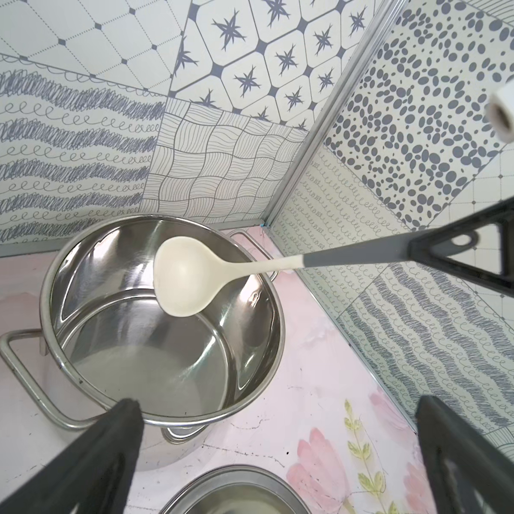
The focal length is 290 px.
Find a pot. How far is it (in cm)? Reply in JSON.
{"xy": [196, 365], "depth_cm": 46.2}
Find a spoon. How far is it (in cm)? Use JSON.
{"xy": [191, 273], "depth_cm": 29.9}
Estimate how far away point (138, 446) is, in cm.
9.5
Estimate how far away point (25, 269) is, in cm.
43.3
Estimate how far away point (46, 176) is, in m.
0.42
